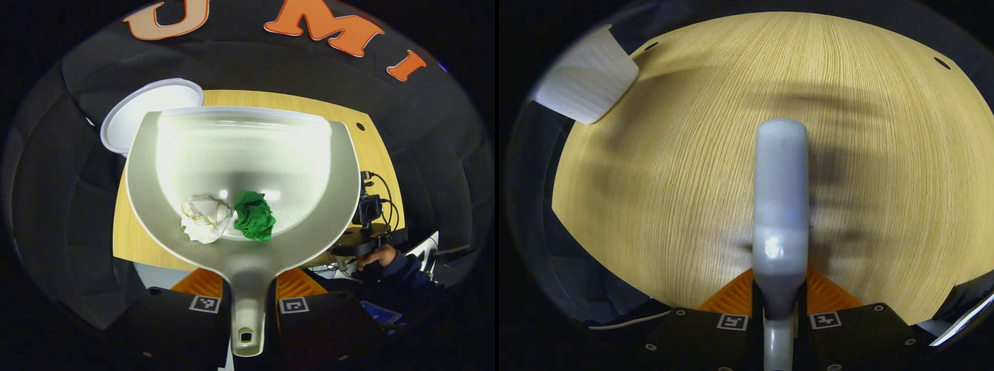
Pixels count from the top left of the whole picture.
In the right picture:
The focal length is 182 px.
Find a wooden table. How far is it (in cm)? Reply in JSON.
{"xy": [897, 166], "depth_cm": 13.9}
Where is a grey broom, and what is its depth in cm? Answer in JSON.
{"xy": [780, 195], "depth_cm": 10.0}
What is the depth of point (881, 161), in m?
0.142
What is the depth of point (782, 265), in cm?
9.7
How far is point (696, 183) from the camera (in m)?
0.160
